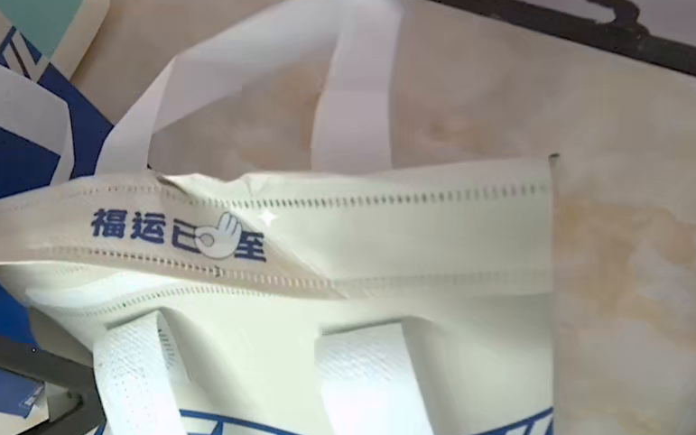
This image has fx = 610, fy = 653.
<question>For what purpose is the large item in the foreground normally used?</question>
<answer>It is normally used for holding and carrying goods.</answer>
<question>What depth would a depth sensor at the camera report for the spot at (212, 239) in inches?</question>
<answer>7.0 inches</answer>
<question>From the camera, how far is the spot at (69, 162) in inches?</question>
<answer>11.8 inches</answer>
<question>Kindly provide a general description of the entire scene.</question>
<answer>A cream-coloured bag with white handles and dark blue Chinese characters lies on a beige, marbled surface. A blue and teal item with a white strap is partly visible on the left. Dark mechanical parts appear at the lower left and upper right edges of the view.</answer>
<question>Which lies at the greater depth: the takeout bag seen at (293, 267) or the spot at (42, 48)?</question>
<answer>the spot at (42, 48)</answer>
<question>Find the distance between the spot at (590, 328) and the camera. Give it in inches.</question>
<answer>16.1 inches</answer>
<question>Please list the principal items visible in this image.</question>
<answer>Cream printed bag, blue item with white strap, dark gripper parts, marbled surface</answer>
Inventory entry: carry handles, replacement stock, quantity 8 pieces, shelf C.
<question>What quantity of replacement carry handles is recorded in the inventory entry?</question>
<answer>The inventory entry records a quantity of 8 pieces.</answer>
